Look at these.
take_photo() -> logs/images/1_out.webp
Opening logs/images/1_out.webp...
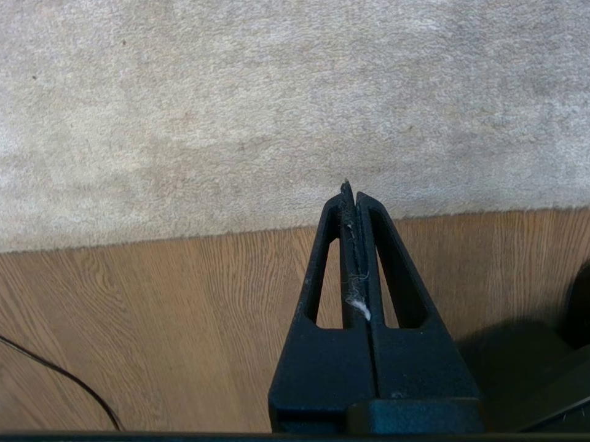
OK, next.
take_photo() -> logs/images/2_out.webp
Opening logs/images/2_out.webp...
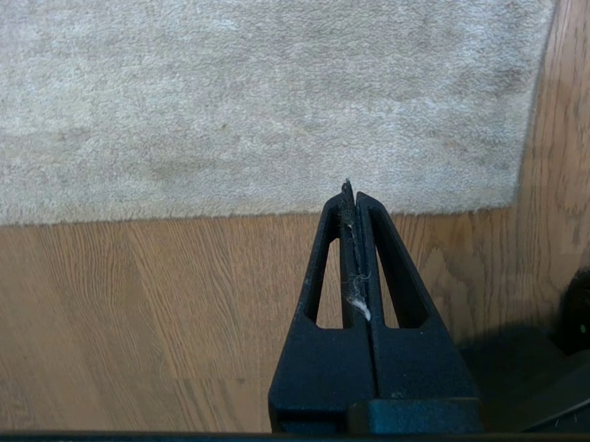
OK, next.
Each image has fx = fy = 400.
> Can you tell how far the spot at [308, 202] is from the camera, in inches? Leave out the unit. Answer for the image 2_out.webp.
19.1
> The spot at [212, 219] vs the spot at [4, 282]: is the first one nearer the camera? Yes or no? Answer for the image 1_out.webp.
yes
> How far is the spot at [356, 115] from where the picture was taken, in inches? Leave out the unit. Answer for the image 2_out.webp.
17.2
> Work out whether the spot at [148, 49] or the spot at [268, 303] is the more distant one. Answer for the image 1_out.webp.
spot at [268, 303]
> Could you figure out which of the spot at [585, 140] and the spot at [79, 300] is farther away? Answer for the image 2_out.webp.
spot at [79, 300]
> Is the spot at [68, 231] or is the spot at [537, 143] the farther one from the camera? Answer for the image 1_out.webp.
spot at [68, 231]
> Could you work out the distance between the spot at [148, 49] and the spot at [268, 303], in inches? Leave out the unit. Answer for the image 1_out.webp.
13.9
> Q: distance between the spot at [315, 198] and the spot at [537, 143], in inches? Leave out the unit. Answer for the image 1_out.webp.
10.2
